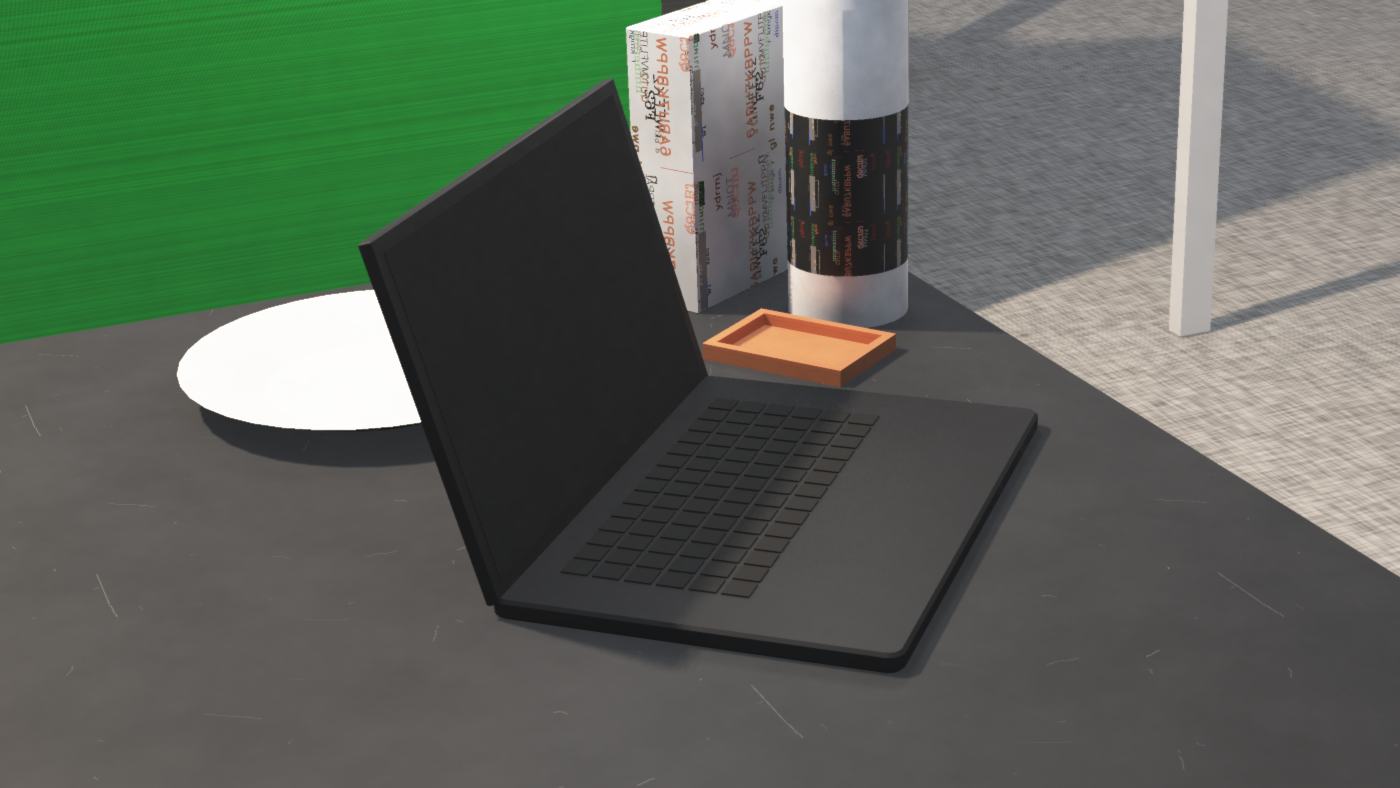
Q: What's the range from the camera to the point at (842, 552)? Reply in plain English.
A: The distance between the lens and the point at (842, 552) is 1.31 metres.
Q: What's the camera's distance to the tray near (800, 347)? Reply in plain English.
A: The tray near (800, 347) has a depth from the camera of 1.63 metres.
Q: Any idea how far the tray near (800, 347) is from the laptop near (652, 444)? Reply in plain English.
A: The actual distance between the tray near (800, 347) and the laptop near (652, 444) is close to 0.21 metres.
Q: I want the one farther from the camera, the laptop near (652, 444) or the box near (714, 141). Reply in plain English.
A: Measured from the camera, the farther of the laptop near (652, 444) and the box near (714, 141) is the box.
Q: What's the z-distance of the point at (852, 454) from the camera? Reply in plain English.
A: From the lens, the point at (852, 454) is about 1.44 metres away.
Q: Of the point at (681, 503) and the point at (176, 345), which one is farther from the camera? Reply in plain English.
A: Looking at the point at (176, 345) and the point at (681, 503), the one further back is the point at (176, 345).
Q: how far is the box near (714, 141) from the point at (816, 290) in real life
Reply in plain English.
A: Between the point at (816, 290) and the box near (714, 141), the distance is 0.13 metres.
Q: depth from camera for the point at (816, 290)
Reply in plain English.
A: The range from the camera to the point at (816, 290) is 1.67 metres.
